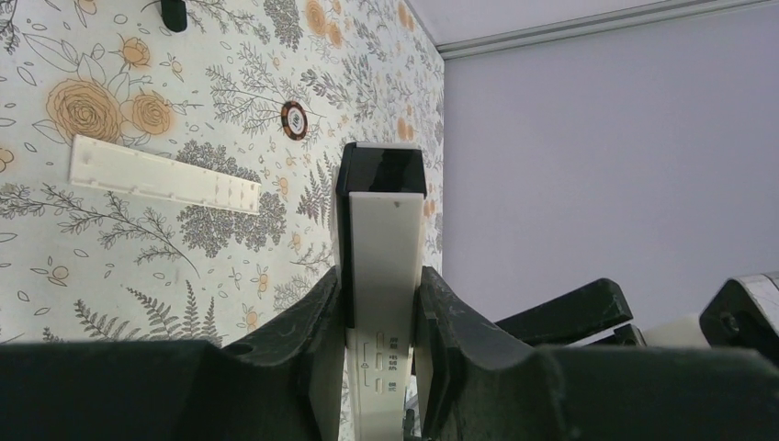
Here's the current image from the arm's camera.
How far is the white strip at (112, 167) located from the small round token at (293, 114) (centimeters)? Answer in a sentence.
The 3D distance between the white strip at (112, 167) and the small round token at (293, 114) comes to 19.3 cm.
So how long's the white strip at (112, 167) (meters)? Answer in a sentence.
The estimate for the length of the white strip at (112, 167) is 0.145 m.
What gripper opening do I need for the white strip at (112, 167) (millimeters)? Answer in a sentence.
Side to side, the width of the white strip at (112, 167) is about 29 mm.
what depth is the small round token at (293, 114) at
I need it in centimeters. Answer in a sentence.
The camera is separated from the small round token at (293, 114) by 40.2 cm.
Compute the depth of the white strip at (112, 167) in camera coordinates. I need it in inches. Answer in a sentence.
The white strip at (112, 167) lies at roughly 9.5 in from the camera.
